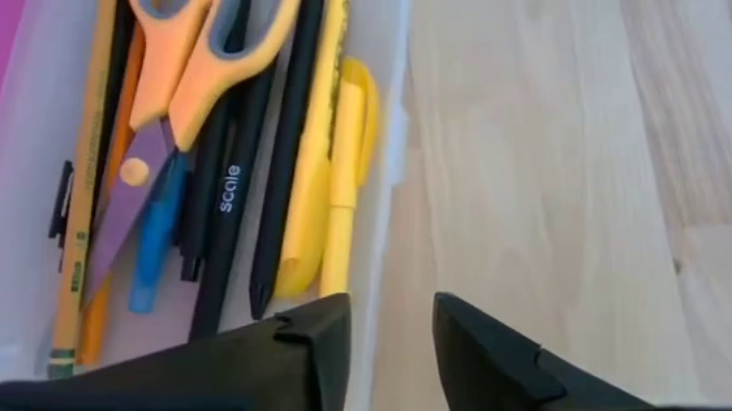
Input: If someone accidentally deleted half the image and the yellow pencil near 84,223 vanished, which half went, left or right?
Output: left
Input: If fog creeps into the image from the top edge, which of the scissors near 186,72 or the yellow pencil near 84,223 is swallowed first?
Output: the scissors
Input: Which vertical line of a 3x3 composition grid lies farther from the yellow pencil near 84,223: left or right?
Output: right
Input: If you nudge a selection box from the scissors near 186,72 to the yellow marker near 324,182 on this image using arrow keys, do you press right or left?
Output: right
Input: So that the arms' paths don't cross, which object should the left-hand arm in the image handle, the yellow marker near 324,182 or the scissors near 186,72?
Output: the scissors
